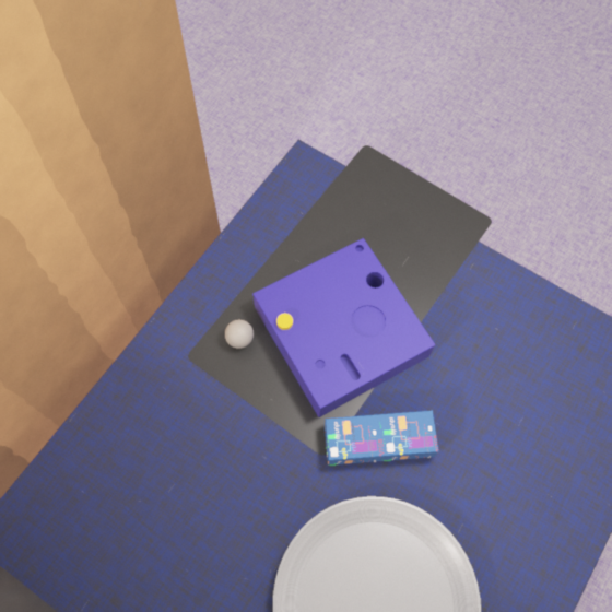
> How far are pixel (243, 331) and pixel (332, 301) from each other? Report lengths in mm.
142 millimetres
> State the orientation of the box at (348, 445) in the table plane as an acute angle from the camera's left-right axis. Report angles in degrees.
5°
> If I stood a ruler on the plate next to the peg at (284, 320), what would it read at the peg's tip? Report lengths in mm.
9 millimetres
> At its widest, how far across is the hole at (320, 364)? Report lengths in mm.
14 millimetres
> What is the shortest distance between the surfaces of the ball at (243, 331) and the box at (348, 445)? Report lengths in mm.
165 millimetres
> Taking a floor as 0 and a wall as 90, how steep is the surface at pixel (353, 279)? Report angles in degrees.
0°
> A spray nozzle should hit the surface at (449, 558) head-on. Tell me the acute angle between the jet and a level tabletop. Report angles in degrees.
59°
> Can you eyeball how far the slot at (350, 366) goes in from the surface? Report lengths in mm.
14 millimetres
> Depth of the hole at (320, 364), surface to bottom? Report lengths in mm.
5 millimetres
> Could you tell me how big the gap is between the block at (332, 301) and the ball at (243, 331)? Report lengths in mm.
23 millimetres
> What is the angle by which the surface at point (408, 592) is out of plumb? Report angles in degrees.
90°
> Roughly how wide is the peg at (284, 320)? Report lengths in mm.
23 millimetres
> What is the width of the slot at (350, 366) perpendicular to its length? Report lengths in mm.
14 millimetres
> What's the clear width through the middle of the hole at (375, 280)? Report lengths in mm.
28 millimetres
